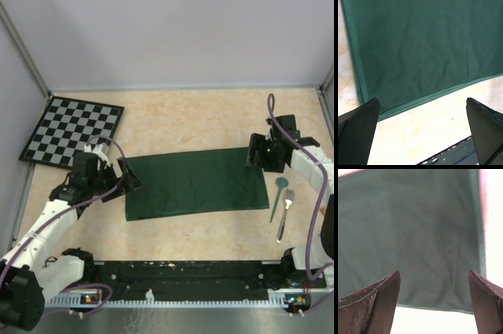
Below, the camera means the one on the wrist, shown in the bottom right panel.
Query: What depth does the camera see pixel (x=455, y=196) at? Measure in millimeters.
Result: Approximately 186 mm.
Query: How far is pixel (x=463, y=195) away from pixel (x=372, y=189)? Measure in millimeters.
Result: That's roughly 134 mm.
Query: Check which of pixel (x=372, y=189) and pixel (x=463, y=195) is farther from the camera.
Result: Looks like pixel (x=372, y=189).
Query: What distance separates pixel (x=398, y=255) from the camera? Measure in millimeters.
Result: Roughly 252 mm from the viewpoint.
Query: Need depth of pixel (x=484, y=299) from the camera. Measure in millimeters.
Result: 93 mm or so.
